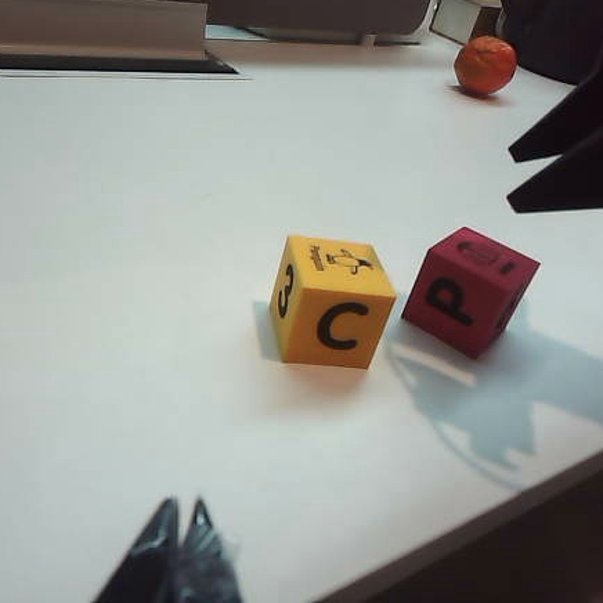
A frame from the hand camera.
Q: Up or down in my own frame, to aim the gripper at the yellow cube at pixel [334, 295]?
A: down
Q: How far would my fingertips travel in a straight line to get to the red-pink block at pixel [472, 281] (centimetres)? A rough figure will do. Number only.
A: 30
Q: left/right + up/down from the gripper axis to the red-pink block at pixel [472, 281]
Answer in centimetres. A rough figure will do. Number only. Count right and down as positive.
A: (13, 10)
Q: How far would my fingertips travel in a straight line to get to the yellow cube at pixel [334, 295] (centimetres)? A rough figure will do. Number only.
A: 23
